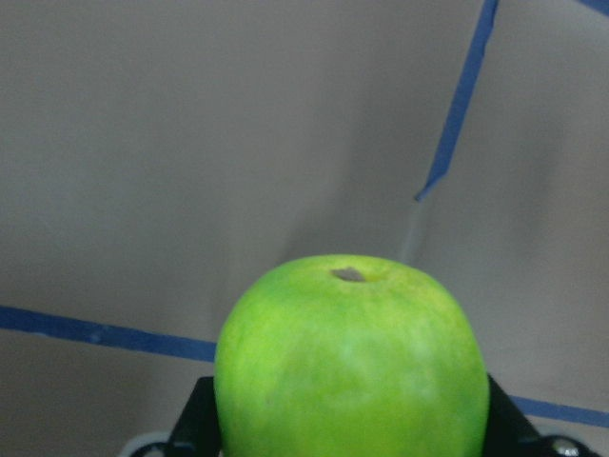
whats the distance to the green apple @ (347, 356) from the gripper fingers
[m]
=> 0.038
